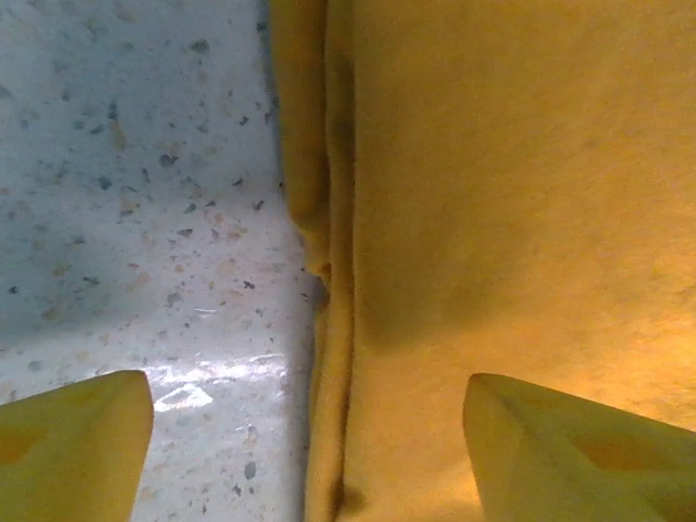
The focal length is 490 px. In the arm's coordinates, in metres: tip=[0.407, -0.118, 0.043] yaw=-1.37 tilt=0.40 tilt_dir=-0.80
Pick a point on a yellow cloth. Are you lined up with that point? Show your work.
Yellow cloth: at (490, 77)
Going straight down, the gripper lands at: (268, 333)
Gap right in the picture ≈ 0.041 m
Gap up in the picture ≈ 0.059 m
Picture right, in the arm's axes = (cos(yaw), sin(yaw)) = (cos(-1.37), sin(-1.37)) = (0.199, -0.980)
Picture up, in the arm's axes = (-sin(yaw), cos(yaw)) = (0.980, 0.199)
Move = gap right × picture right + gap up × picture up = 0.041 × (0.199, -0.980) + 0.059 × (0.980, 0.199) = (0.066, -0.028) m
Target = tip + move = (0.407, -0.118) + (0.066, -0.028) = (0.473, -0.146) m
Length of the move = √(0.066² + (-0.028)²) = 0.072 m
Lined up (within 0.02 m)? 0.072 ≥ 0.02, so no
